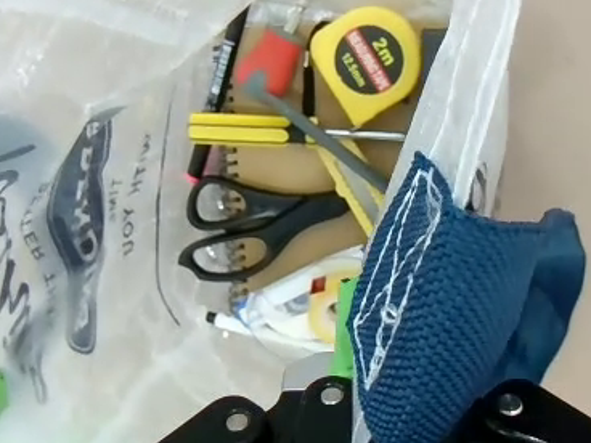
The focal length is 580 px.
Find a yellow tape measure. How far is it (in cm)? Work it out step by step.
Location: (366, 53)
Edges: (344, 14), (399, 101)
Size in the image = sqrt((399 - 344)^2 + (101 - 14)^2) = 103 px
Real size ≈ 6.3 cm
Distance from the camera = focal length * real size / size in the image = 580 * 6.3 / 103 = 35.5 cm
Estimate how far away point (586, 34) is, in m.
0.326
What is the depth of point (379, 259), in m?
0.100
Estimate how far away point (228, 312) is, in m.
0.417
